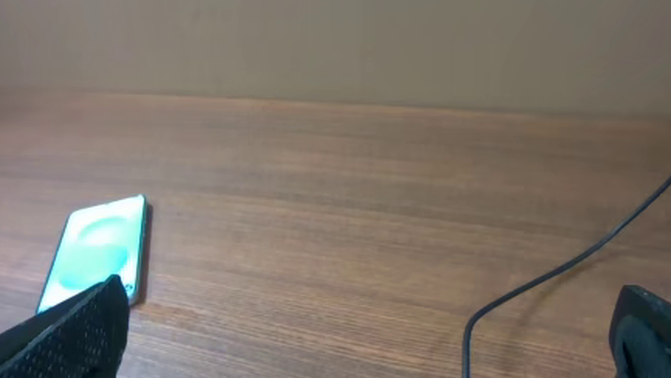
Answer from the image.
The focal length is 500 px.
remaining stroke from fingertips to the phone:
26.0 centimetres.
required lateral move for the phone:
Left.
